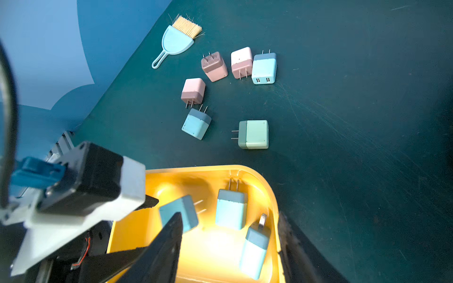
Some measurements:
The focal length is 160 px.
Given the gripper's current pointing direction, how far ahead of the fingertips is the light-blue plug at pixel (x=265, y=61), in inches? 9.7 inches
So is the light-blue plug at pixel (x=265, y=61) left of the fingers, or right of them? right
